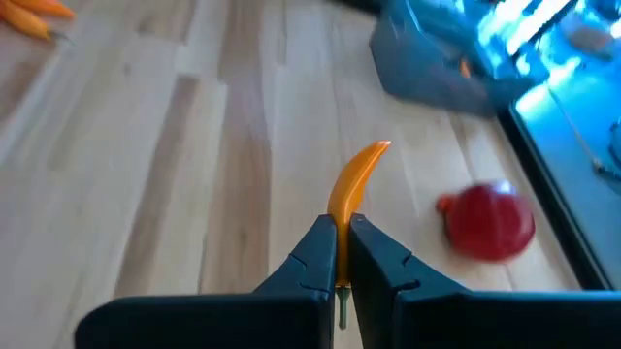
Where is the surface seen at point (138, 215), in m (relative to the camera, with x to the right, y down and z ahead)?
(-0.114, 0.025, 0.201)

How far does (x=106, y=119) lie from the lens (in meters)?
0.228

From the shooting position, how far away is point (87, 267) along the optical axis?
0.579 feet

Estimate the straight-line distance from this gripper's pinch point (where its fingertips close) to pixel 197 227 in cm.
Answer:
13.6

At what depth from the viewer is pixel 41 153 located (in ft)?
0.654

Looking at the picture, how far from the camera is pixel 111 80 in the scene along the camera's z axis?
0.809 ft

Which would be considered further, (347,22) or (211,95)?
(347,22)

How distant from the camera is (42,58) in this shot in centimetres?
23.5

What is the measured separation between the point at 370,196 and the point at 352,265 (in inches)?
7.62

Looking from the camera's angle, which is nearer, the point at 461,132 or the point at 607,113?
the point at 461,132

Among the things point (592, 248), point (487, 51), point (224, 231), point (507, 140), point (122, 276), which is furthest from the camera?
point (487, 51)

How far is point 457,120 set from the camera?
399 mm

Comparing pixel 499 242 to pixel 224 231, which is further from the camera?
pixel 499 242

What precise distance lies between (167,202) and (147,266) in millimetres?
44

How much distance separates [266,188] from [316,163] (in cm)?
5.5

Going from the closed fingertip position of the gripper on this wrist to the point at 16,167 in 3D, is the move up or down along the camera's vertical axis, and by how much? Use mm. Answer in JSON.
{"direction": "up", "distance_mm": 24}

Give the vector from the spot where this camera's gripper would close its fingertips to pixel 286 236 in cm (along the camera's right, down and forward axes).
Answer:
(-3.2, 2.5, 12.1)

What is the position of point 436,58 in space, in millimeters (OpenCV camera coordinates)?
(124, -121, 324)

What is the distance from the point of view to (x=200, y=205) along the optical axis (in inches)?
8.65

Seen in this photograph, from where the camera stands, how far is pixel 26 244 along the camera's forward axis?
0.172 m

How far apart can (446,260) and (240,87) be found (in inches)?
9.52

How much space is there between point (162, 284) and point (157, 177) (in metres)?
0.074

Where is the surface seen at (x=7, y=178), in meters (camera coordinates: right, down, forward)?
(-0.183, 0.002, 0.185)

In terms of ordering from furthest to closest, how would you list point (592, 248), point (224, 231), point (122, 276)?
point (592, 248) > point (224, 231) > point (122, 276)

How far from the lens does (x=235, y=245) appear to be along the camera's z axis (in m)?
0.213

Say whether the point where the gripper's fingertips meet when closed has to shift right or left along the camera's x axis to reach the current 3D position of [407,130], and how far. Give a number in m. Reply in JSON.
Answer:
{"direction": "right", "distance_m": 0.091}

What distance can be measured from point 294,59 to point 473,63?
30.4cm
